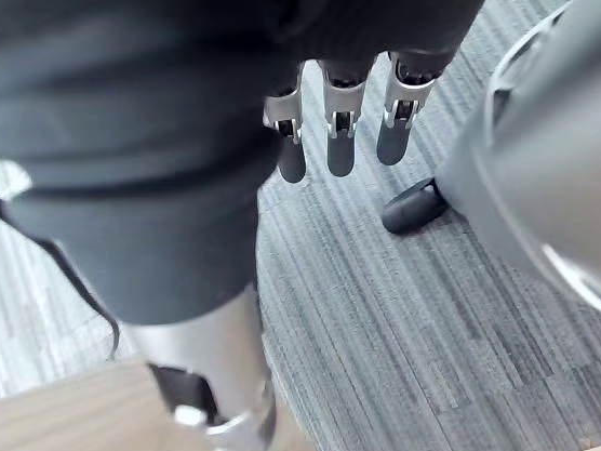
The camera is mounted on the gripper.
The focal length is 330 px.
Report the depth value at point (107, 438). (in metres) 0.331 m
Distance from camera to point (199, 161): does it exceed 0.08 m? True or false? false
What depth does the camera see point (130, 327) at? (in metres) 0.051 m
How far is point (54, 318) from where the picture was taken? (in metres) 0.865 m
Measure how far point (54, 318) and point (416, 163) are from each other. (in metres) 0.972 m
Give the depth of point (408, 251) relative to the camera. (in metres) 0.568 m
